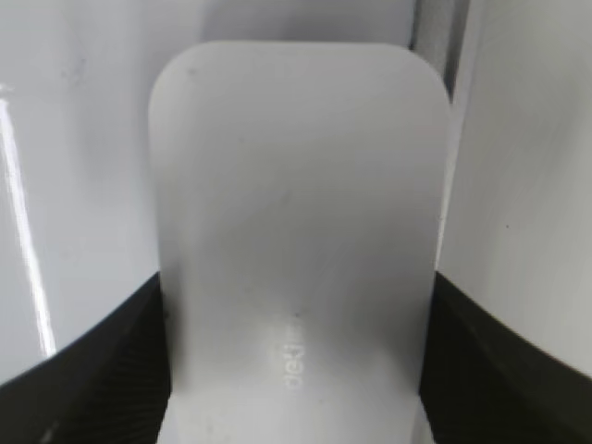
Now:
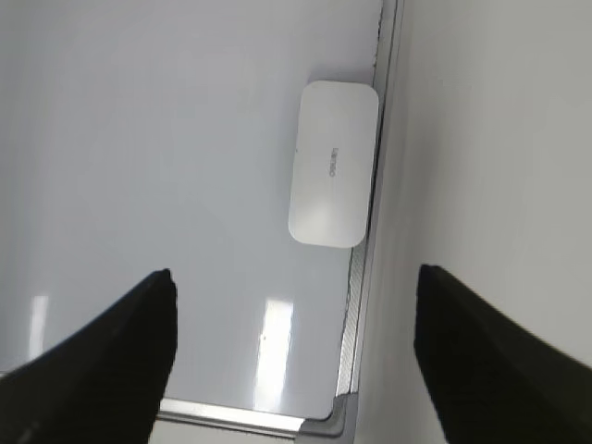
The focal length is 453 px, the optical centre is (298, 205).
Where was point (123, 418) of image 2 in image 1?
on the gripper
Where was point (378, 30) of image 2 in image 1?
out of view
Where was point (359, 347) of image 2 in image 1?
out of view
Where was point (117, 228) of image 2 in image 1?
out of view
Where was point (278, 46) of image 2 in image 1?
out of view
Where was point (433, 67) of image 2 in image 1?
out of view
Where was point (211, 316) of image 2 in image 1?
out of view
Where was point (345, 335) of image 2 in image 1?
out of view
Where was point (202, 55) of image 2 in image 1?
out of view
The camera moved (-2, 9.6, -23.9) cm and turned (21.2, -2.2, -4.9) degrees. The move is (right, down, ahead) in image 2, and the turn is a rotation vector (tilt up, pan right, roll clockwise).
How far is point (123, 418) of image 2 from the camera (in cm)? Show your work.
Match in image 1: it moves with the camera, so can't triangulate
Estimated depth: about 8.8 cm
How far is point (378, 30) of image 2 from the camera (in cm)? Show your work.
Match in image 1: out of view, so can't triangulate
Estimated depth: about 38.9 cm
